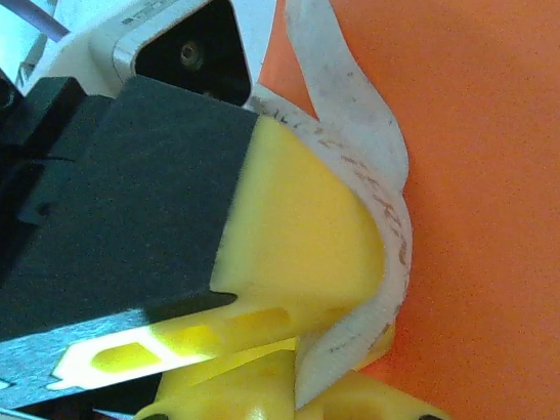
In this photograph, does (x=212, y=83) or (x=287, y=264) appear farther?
(x=212, y=83)

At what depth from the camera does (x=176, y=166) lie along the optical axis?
6.8cm

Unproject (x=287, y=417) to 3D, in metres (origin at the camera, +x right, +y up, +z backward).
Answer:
(0.001, -0.033, -0.063)

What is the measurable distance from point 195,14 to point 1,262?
0.306 feet

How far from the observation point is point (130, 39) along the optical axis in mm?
121

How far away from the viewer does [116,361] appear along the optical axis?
6.7 centimetres

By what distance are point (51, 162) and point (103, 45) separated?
59 mm

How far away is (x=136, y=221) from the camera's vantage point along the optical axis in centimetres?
6.3

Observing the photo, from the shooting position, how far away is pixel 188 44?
0.129 meters

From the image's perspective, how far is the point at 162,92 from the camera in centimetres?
8.0

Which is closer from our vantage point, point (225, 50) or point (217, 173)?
point (217, 173)

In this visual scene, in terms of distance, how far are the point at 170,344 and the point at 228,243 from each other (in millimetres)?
21

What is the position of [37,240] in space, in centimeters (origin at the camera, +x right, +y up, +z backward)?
(-3.9, -0.5, -6.5)

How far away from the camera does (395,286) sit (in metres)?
0.075

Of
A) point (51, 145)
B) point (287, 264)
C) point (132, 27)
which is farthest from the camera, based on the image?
point (132, 27)

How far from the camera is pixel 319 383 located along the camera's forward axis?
0.235 feet

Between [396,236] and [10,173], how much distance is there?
0.077 meters
